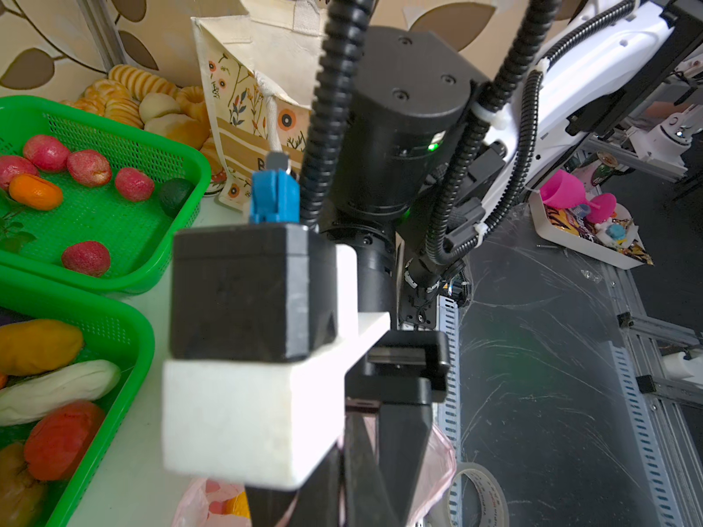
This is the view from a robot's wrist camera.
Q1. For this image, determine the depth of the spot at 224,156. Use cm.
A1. The camera sees the spot at 224,156 at a depth of 49.9 cm.

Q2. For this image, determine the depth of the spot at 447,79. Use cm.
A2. The camera sees the spot at 447,79 at a depth of 12.6 cm.

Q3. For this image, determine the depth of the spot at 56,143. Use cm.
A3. The camera sees the spot at 56,143 at a depth of 49.2 cm.

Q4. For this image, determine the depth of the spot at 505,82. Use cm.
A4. The camera sees the spot at 505,82 at a depth of 12.0 cm.

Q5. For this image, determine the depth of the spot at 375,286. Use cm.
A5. The camera sees the spot at 375,286 at a depth of 15.2 cm.

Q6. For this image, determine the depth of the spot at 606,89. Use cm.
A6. The camera sees the spot at 606,89 at a depth of 25.9 cm.

